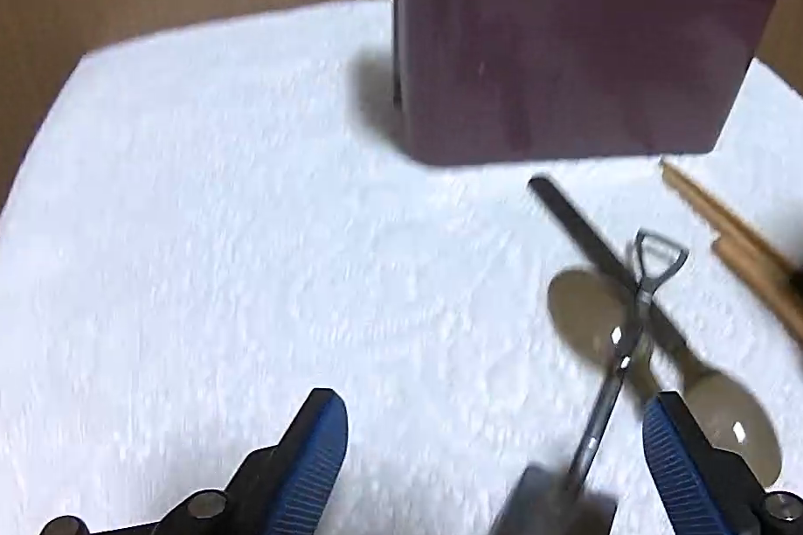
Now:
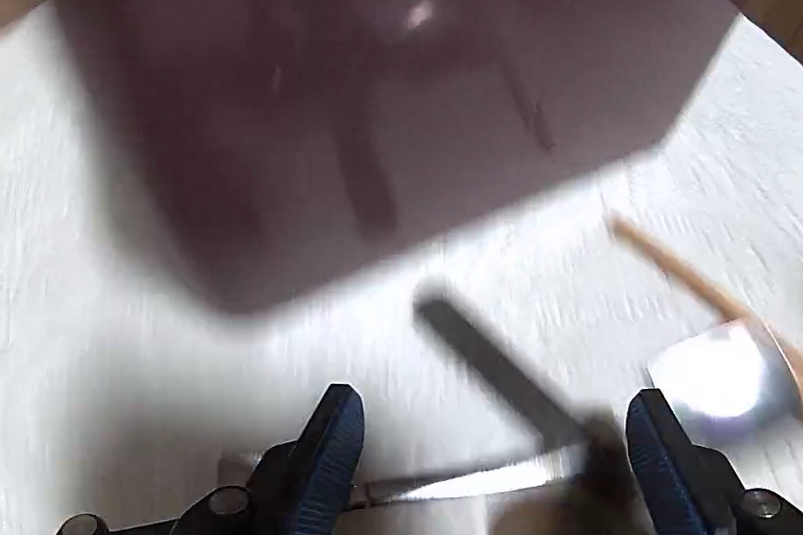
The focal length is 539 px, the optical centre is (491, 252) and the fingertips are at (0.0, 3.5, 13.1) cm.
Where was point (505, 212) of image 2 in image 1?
[596, 157]
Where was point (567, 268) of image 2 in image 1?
[624, 187]
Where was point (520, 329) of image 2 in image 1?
[587, 204]
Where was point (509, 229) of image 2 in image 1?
[596, 162]
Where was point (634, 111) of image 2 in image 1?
[683, 110]
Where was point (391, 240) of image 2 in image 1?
[526, 153]
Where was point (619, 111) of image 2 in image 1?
[674, 111]
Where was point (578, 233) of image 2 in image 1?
[637, 174]
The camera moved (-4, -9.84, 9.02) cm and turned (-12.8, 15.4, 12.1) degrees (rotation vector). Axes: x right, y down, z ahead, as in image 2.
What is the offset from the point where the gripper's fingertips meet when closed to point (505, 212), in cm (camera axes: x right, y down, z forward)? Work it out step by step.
In image 1: (596, 157)
Lens distortion: small
Corrected for the turn = (596, 157) rotated by (12.8, -15.4, -12.1) degrees = (416, 22)
Parallax in y = 22 - 212 = -190 px
Pixels from centre = 22 - 252 = -230 px
Depth = (focal length · move down - pixels from centre · move ahead) / parallax = (539 · (-9.84) - (-230) · 9.02) / (-190) = (-5303.76 - (-2074.6)) / (-190) = -3229.16 / (-190) = 17.0 cm
Right of the camera = (x - centre x) · depth / focal length = (505 - 491) · 17.0 / 539 = 0.4 cm
Down from the camera = (y - centre y) · depth / focal length = (212 - 252) · 17.0 / 539 = -1.3 cm
From the fingertips = (right, down, depth) - fingertips = (0.4, -1.3, 17.0) - (0.0, 3.5, 13.1) = (0.4, -4.8, 3.9) cm
Between the fingers? no
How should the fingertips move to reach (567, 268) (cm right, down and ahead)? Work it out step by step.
In image 1: (624, 187)
Lens distortion: small
Corrected for the turn = (624, 187) rotated by (12.8, -15.4, -12.1) degrees = (450, 51)
Parallax in y = 51 - 268 = -217 px
Pixels from centre = 51 - 252 = -201 px
Depth = (focal length · move down - pixels from centre · move ahead) / parallax = (539 · (-9.84) - (-201) · 9.02) / (-217) = (-5303.76 - (-1813.02)) / (-217) = -3490.74 / (-217) = 16.1 cm
Right of the camera = (x - centre x) · depth / focal length = (567 - 491) · 16.1 / 539 = 2.3 cm
Down from the camera = (y - centre y) · depth / focal length = (268 - 252) · 16.1 / 539 = 0.5 cm
From the fingertips = (right, down, depth) - fingertips = (2.3, 0.5, 16.1) - (0.0, 3.5, 13.1) = (2.3, -3.0, 3.0) cm
Between the fingers? no
